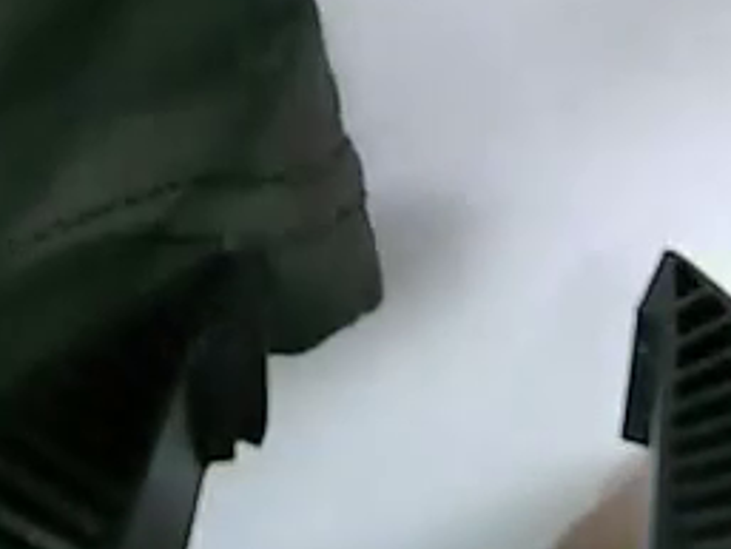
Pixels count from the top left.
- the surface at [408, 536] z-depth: 177 mm
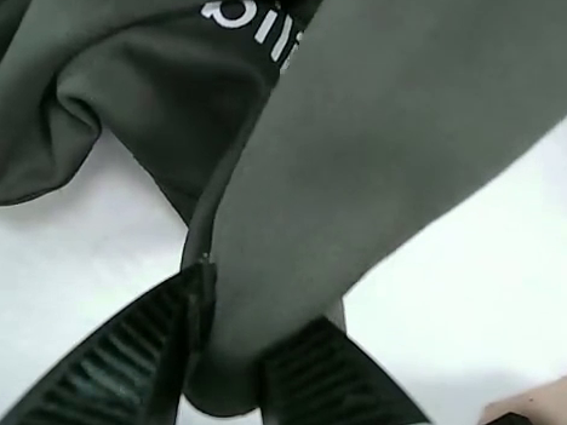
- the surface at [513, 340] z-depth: 203 mm
